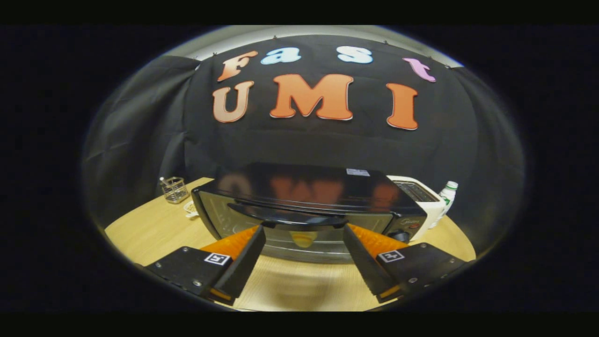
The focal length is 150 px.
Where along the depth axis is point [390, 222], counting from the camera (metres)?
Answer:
approximately 0.175m
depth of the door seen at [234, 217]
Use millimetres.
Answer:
approximately 213mm
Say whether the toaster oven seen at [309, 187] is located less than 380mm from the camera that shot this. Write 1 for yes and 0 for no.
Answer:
1
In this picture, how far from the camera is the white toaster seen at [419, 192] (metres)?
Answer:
approximately 0.343m
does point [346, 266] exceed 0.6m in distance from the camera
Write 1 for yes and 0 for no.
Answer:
0
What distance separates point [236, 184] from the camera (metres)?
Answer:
approximately 0.246m
